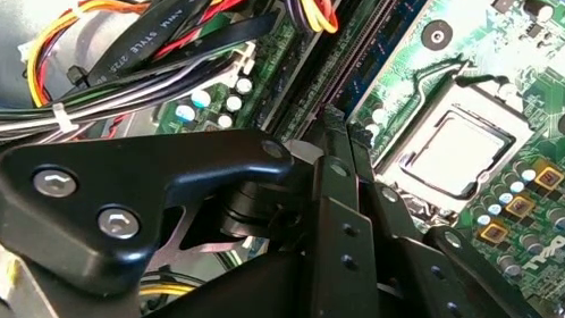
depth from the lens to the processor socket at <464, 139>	19.0 cm
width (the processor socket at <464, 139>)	5.4 cm
